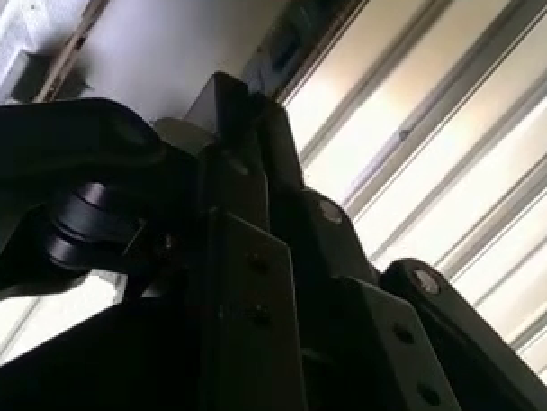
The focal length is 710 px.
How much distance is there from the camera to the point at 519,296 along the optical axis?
236 millimetres

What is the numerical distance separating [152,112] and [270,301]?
0.345ft

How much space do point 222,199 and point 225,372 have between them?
0.037 m

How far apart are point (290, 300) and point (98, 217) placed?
3.3cm

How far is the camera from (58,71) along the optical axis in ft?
0.547

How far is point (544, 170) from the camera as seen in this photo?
0.688 ft

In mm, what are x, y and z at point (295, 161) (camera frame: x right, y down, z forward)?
(4, -9, 136)

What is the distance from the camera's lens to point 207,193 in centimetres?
10.3

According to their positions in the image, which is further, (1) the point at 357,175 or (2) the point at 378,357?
(1) the point at 357,175

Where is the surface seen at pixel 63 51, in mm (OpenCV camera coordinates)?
(-51, -37, 166)

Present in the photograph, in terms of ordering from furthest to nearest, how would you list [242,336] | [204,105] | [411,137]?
[411,137] → [204,105] → [242,336]

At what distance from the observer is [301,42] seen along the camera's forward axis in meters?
0.153

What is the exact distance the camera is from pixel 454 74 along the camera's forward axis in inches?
7.51

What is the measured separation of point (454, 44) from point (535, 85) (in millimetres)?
27

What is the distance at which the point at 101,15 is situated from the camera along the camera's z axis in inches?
6.49

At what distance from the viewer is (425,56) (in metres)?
0.187

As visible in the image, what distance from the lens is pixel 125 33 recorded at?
168 millimetres

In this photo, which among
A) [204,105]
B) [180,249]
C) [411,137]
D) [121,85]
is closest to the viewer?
[180,249]

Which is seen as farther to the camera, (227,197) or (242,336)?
(227,197)

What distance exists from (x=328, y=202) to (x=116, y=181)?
4.1 cm

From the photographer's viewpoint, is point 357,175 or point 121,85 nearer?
point 121,85

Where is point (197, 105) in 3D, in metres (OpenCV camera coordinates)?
(-0.017, -0.022, 0.152)
